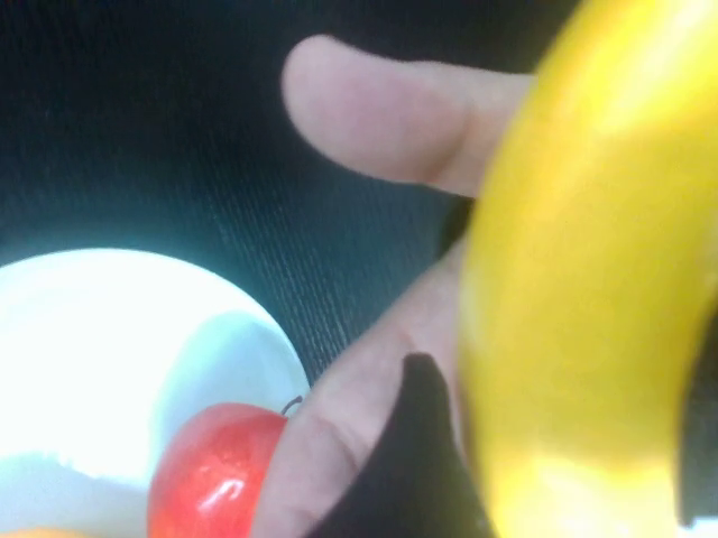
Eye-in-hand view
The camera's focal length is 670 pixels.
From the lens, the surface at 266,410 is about 30 cm away.
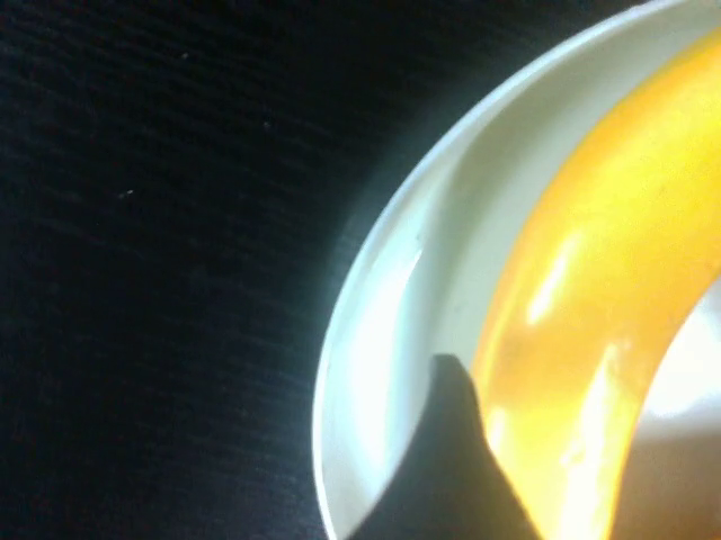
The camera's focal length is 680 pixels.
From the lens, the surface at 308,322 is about 14 cm away.
